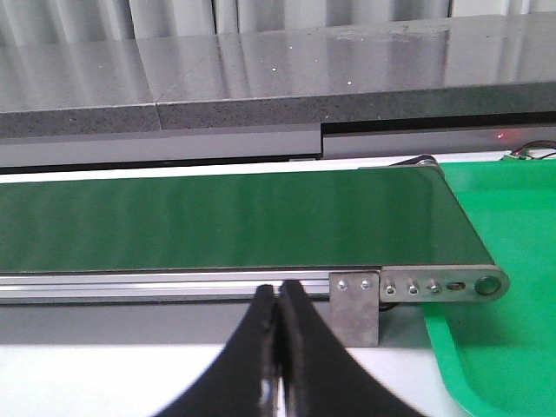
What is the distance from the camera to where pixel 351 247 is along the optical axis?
12.13 inches

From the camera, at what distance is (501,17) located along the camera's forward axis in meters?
1.016

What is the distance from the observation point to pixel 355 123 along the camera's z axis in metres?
0.595

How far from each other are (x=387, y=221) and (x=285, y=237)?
81 millimetres

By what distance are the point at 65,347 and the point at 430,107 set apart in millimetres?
486

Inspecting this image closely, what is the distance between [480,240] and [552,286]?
10.5 centimetres

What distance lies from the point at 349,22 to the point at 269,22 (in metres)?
0.207

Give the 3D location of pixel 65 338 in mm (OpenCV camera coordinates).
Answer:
(-169, 113, 348)

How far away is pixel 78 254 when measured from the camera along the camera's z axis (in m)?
0.324

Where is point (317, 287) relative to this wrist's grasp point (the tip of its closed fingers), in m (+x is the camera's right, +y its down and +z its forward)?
(0.026, 0.030, 0.181)

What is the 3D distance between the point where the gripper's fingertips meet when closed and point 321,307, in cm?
20.9

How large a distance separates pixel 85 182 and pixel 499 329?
1.284ft

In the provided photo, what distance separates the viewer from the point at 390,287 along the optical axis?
0.939 feet

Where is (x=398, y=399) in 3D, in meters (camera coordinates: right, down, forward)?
(0.018, 0.030, 0.065)

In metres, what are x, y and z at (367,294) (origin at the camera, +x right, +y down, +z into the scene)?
(0.064, 0.066, 0.294)

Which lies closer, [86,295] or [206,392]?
[206,392]

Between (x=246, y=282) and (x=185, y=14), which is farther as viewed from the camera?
(x=185, y=14)

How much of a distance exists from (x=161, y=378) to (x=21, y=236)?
0.540 ft

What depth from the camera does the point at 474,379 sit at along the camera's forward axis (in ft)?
0.939

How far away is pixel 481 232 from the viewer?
42.8 cm

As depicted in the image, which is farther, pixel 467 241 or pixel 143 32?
pixel 143 32

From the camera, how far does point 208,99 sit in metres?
0.576

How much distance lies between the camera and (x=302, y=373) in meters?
0.073

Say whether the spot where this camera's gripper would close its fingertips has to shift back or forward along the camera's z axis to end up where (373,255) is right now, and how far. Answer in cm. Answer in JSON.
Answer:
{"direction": "forward", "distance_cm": 18.1}

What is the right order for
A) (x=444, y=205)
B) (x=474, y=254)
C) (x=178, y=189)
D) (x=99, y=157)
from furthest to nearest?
(x=99, y=157) > (x=178, y=189) > (x=444, y=205) > (x=474, y=254)

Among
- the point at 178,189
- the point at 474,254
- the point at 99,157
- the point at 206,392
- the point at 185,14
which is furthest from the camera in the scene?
the point at 185,14

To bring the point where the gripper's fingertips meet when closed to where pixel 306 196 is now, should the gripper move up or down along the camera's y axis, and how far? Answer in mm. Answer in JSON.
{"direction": "up", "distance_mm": 33}
